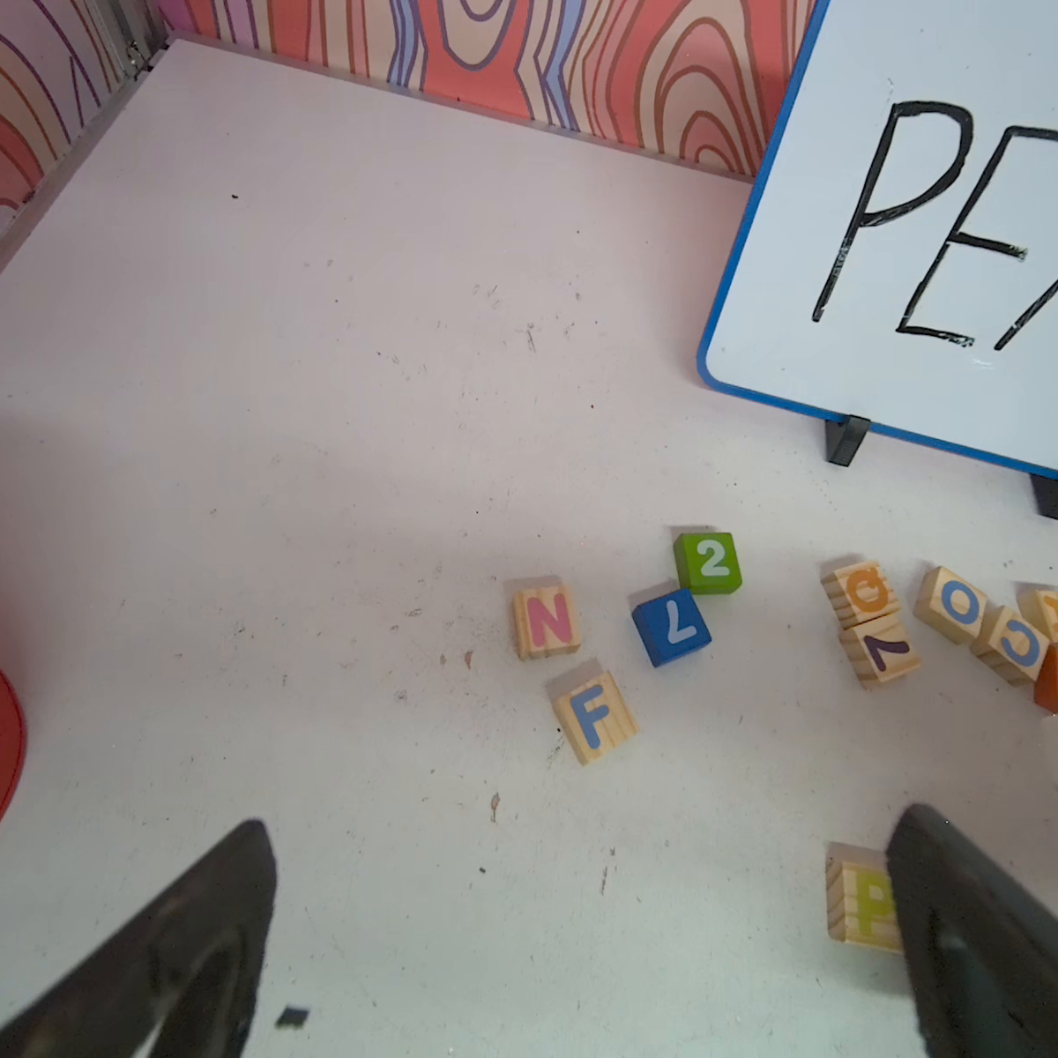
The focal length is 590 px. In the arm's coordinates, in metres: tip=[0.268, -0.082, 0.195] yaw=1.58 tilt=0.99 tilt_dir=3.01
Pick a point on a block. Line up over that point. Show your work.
Block: at (593, 714)
Going straight down, the gripper lands at: (470, 867)
Gap right in the picture ≈ 0.052 m
Gap up in the picture ≈ 0.058 m
Picture right, in the arm's axes = (cos(yaw), sin(yaw)) = (cos(1.58), sin(1.58)) = (-0.009, 1.000)
Picture up, in the arm's axes = (-sin(yaw), cos(yaw)) = (-1.000, -0.009)
Move = gap right × picture right + gap up × picture up = 0.052 × (-0.009, 1.000) + 0.058 × (-1.000, -0.009) = (-0.058, 0.051) m
Goal = tip + move = (0.268, -0.082) + (-0.058, 0.051) = (0.210, -0.031) m
Distance to move = √((-0.058)² + 0.051²) = 0.077 m
Already lined up (within 0.02 m)? 0.077 ≥ 0.02, so no
